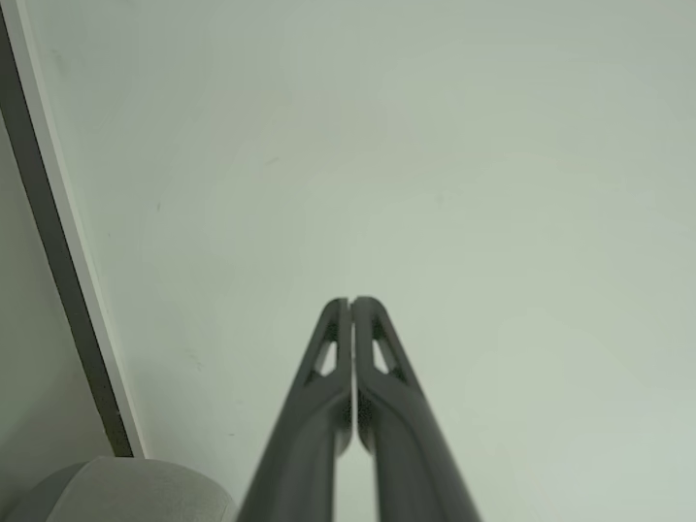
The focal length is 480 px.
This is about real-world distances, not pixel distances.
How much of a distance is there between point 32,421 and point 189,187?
0.441 metres

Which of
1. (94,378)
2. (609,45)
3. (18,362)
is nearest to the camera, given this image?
(609,45)

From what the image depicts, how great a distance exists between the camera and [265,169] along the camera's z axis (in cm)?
66.8

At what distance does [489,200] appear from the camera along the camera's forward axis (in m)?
0.677

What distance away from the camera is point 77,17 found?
0.583 metres

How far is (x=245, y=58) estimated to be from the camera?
60.1 cm

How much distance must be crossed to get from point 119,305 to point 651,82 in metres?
0.842

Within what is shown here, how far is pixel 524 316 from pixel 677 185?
0.926 feet

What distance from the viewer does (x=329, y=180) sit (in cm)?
67.3

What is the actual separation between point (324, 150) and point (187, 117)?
0.189 m

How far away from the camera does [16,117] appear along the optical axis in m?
0.637

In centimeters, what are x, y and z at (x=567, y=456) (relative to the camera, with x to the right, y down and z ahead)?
(43.0, 38.3, 90.7)

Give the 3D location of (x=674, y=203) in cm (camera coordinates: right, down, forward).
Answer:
(46.0, -8.1, 66.2)

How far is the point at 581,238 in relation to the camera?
696 mm

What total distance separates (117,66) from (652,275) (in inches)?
32.18

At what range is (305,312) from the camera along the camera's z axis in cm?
77.5

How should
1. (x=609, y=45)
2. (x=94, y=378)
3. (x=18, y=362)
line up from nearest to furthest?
(x=609, y=45)
(x=18, y=362)
(x=94, y=378)

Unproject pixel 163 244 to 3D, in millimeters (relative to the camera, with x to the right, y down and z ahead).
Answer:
(-284, -24, 727)

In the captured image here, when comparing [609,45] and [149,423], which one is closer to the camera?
[609,45]

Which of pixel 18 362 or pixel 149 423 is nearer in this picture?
pixel 18 362

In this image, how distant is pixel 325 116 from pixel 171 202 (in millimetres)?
261

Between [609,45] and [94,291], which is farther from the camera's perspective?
[94,291]

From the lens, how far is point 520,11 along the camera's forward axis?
0.567 metres
